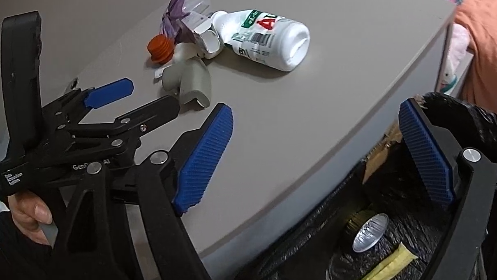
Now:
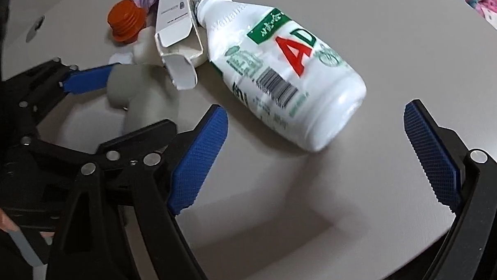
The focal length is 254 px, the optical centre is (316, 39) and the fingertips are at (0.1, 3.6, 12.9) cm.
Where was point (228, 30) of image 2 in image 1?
[230, 26]
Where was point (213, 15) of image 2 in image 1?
[220, 22]
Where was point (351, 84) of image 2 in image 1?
[296, 24]
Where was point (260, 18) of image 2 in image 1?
[246, 16]
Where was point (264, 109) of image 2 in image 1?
[256, 52]
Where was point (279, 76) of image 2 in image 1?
[261, 34]
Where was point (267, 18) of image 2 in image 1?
[250, 15]
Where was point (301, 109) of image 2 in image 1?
[273, 41]
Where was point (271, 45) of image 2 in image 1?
[254, 25]
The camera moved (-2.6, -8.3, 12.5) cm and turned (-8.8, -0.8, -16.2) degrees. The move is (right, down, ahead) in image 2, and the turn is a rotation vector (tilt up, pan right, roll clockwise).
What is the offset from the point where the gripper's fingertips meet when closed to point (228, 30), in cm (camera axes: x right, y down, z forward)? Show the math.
Same point in image 1: (230, 26)
Lens distortion: small
With the camera's turn undone = (230, 26) rotated by (8.8, 0.8, 16.2) degrees = (244, -37)
Parallax in y = -37 − 30 = -67 px
Pixels from centre = -37 − 39 = -76 px
Depth = (focal length × move down − pixels from centre × move ahead) ÷ parallax = (254 × (-8.3) − (-76) × 12.5) ÷ (-67) = (-2108.2 − (-950)) ÷ (-67) = -1158.2 ÷ (-67) = 17.3 cm
Right of the camera ≈ -6.2 cm
Down from the camera ≈ -0.6 cm
From the fingertips = (right, down, depth) − fingertips = (-6.2, -0.6, 17.3) − (0.1, 3.6, 12.9) = (-6.3, -4.2, 4.4) cm
Would closing now pinch that exact spot? no
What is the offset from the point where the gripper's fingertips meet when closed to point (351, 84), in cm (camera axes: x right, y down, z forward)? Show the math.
Same point in image 1: (296, 24)
Lens distortion: small
With the camera's turn undone = (296, 24) rotated by (8.8, 0.8, 16.2) degrees = (310, -20)
Parallax in y = -20 − 84 = -104 px
Pixels from centre = -20 − 39 = -59 px
Depth = (focal length × move down − pixels from centre × move ahead) ÷ parallax = (254 × (-8.3) − (-59) × 12.5) ÷ (-104) = (-2108.2 − (-737.5)) ÷ (-104) = -1370.7 ÷ (-104) = 13.2 cm
Right of the camera = (x − centre x) × depth ÷ focal length = (351 − 316) × 13.2 ÷ 254 = 1.8 cm
Down from the camera = (y − centre y) × depth ÷ focal length = (84 − 39) × 13.2 ÷ 254 = 2.3 cm
From the fingertips = (right, down, depth) − fingertips = (1.8, 2.3, 13.2) − (0.1, 3.6, 12.9) = (1.7, -1.3, 0.3) cm
Would closing now pinch that exact spot? maybe
